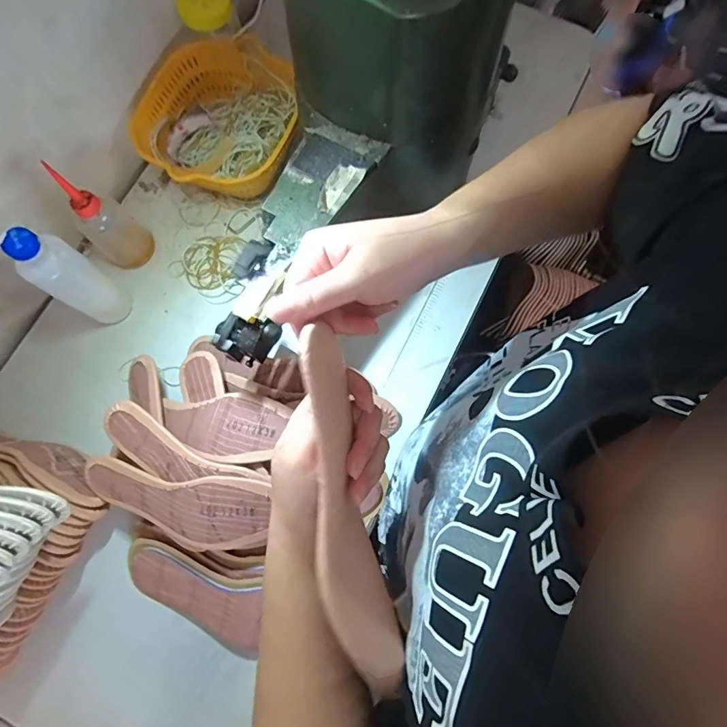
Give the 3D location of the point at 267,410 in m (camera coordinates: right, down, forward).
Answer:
(-0.109, 0.053, 0.489)

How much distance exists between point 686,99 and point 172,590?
2.117 ft

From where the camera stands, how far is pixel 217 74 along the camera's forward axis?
611 millimetres

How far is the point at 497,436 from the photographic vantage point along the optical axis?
0.278 meters

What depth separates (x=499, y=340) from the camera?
1035mm

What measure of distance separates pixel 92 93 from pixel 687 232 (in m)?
0.631

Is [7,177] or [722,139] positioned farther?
[7,177]

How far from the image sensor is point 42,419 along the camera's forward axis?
0.558 m

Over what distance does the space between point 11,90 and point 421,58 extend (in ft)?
1.365

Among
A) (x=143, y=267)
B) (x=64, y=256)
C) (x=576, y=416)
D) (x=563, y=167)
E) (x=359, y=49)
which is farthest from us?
(x=143, y=267)

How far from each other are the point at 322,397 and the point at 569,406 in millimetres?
144

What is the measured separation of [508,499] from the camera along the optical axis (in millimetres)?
256

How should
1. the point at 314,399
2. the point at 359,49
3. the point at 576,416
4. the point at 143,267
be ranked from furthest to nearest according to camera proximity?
the point at 143,267, the point at 359,49, the point at 314,399, the point at 576,416

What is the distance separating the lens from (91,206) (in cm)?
50.4

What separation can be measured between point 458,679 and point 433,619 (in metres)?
0.034

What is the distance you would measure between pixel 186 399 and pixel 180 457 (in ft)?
0.279

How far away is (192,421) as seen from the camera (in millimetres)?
492

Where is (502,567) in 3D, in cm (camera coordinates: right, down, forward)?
(7.4, 10.8, 23.0)

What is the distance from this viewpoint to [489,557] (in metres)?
0.238

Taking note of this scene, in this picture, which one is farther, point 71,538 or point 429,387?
point 429,387

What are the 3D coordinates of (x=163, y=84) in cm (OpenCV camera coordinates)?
(-27.0, -37.6, 58.3)

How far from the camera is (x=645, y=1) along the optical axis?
1211 mm

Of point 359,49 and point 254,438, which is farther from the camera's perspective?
point 254,438
